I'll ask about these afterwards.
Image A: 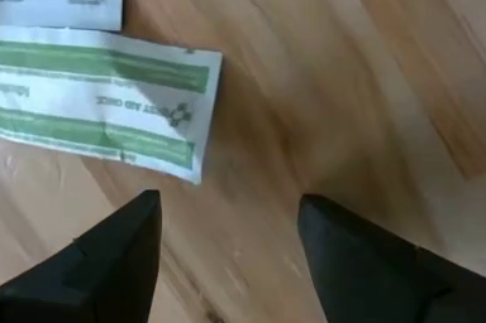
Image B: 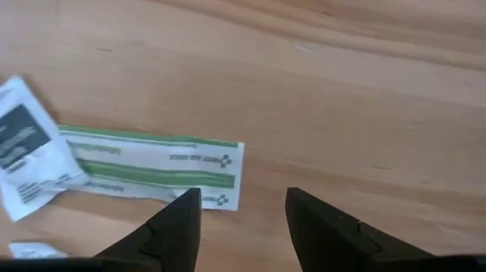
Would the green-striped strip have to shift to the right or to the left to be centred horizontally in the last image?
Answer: Right
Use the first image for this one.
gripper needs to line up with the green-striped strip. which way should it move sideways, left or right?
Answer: Left
